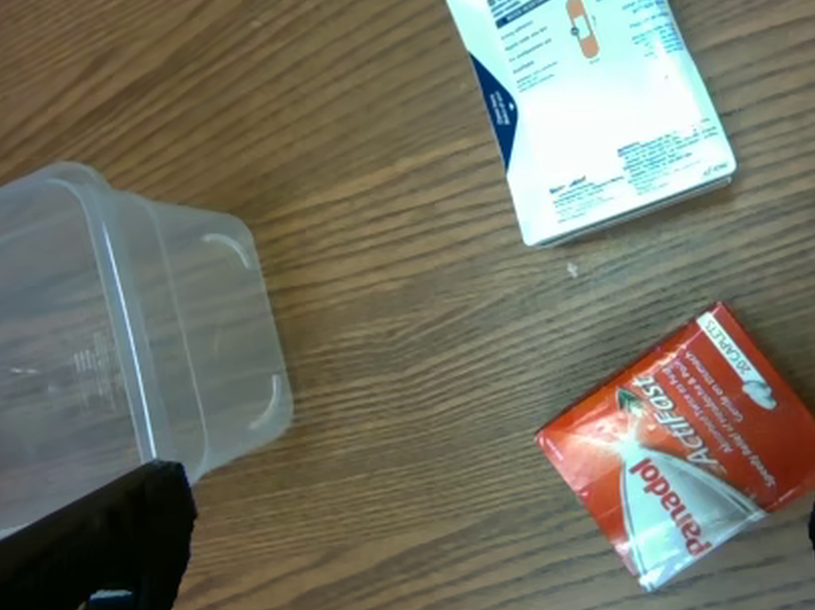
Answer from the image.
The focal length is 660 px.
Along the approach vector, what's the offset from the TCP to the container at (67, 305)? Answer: 24.1 centimetres
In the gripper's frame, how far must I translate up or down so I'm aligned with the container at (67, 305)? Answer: 10.0 centimetres down
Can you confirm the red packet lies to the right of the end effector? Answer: Yes
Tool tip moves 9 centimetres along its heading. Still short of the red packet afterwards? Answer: Yes
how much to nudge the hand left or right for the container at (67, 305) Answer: 23.6 centimetres left
